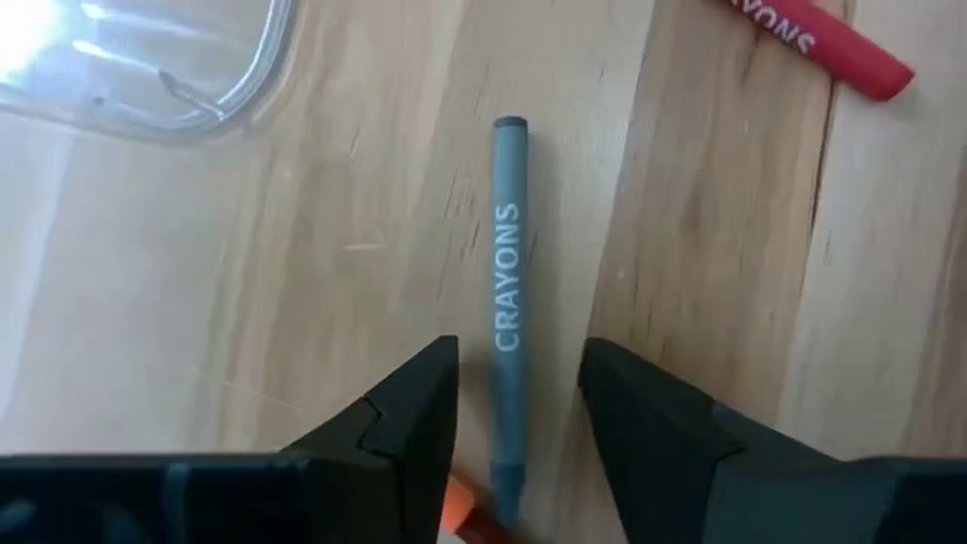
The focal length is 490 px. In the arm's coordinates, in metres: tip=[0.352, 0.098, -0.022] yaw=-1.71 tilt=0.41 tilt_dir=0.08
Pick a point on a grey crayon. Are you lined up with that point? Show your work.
Grey crayon: at (508, 309)
Going straight down, the gripper lands at: (532, 362)
Offset right in the image ~ -0.005 m
Offset up in the image ~ 0.011 m
Image right, in the arm's axes = (cos(yaw), sin(yaw)) = (cos(-1.71), sin(-1.71)) = (-0.139, -0.990)
Image up, in the arm's axes = (-sin(yaw), cos(yaw)) = (0.990, -0.139)
Move = offset right * image right + offset up * image up = -0.005 * (-0.139, -0.990) + 0.011 * (0.990, -0.139) = (0.012, 0.003) m
New position = tip + move = (0.352, 0.098) + (0.012, 0.003) = (0.364, 0.101) m
Length of the move = sqrt(0.012**2 + 0.003**2) = 0.012 m
Lined up (within 0.02 m)? 0.012 < 0.02, so yes
